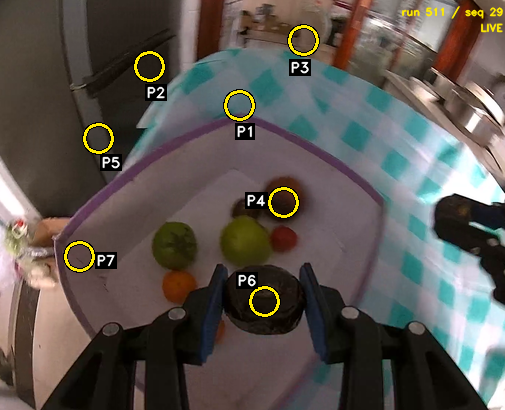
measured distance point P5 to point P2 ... 369 millimetres
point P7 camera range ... 200 millimetres
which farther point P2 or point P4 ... Point P2
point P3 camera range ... 1938 millimetres
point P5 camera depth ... 488 millimetres
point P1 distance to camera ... 346 millimetres
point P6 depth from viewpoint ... 97 millimetres
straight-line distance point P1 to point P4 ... 173 millimetres
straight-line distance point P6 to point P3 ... 2642 millimetres
